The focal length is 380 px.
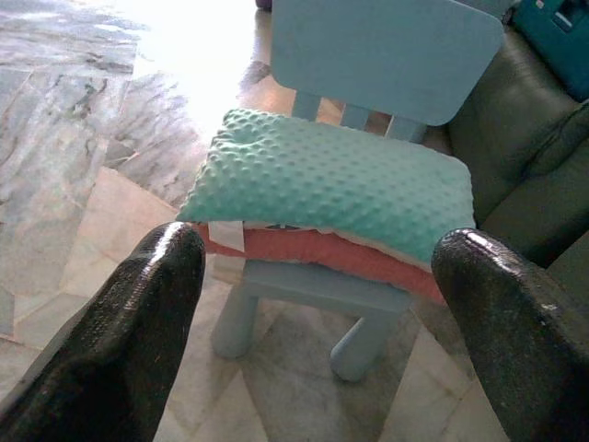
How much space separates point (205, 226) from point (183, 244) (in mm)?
459

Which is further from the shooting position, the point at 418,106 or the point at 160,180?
the point at 160,180

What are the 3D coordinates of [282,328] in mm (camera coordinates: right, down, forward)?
(-37, 262, 878)

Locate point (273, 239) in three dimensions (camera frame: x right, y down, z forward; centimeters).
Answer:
(-3.6, 3.3, 55.3)

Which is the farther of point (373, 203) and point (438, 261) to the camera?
point (373, 203)

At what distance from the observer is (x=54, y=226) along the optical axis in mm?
926

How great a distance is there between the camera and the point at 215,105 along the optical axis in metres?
1.393

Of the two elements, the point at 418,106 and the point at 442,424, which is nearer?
the point at 418,106

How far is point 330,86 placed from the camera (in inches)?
26.25

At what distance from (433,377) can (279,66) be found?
77.0 cm

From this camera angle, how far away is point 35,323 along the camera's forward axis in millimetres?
774

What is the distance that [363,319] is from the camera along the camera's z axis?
70.1 centimetres

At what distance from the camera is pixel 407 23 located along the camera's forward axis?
1.975 feet

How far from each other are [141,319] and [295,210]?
0.449 m

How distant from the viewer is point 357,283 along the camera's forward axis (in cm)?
62.2

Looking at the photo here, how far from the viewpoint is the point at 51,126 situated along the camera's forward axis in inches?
45.10

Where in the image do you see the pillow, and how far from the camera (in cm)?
(336, 180), 52.5 cm
